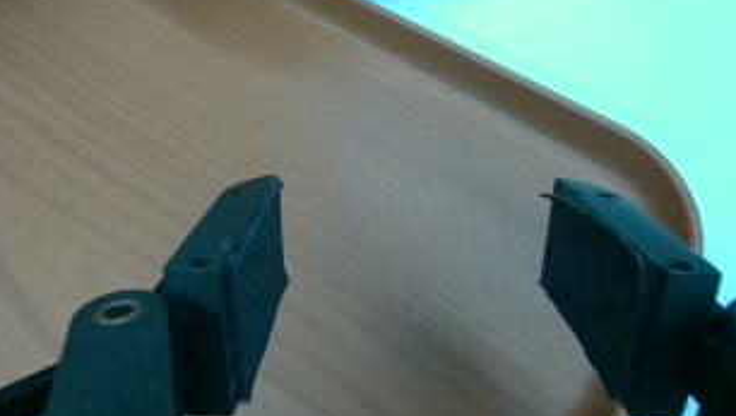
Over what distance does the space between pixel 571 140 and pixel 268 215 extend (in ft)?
0.339

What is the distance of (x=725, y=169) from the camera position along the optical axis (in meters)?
0.156

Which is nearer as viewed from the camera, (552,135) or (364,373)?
(364,373)

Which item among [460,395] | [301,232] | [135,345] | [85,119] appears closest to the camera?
[135,345]

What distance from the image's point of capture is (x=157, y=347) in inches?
2.45

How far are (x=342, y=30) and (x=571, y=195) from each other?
114 mm

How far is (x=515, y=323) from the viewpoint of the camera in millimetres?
138

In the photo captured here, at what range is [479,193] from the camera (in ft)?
0.505

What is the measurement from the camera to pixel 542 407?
0.425 ft

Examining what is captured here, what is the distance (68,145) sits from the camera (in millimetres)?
170

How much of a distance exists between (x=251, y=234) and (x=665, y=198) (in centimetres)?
11.8

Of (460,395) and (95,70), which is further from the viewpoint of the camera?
(95,70)

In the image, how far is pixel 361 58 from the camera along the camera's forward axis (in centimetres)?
17.6

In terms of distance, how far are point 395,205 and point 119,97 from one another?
0.103 meters

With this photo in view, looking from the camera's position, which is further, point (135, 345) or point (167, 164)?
point (167, 164)

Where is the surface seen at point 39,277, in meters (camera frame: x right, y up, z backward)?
(-0.096, -0.020, -0.152)

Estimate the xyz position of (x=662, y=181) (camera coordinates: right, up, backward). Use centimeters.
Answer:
(8.2, 0.7, -14.4)

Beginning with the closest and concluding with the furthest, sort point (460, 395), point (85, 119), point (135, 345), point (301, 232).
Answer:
point (135, 345)
point (460, 395)
point (301, 232)
point (85, 119)

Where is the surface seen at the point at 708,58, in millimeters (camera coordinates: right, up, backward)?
(112, 49, -170)

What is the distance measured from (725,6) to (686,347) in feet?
0.513

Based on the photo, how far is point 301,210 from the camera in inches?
6.12

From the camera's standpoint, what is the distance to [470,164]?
15.8 cm

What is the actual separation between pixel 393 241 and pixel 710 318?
3.42 inches
